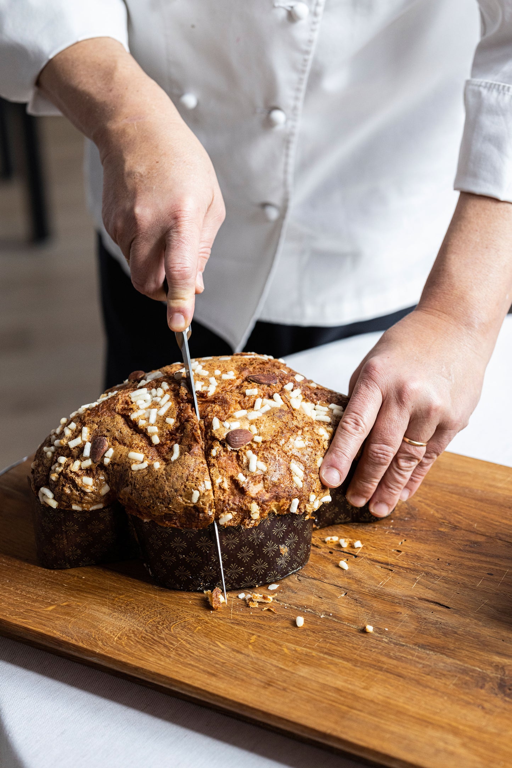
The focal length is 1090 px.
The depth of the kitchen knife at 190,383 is 90.6 cm.
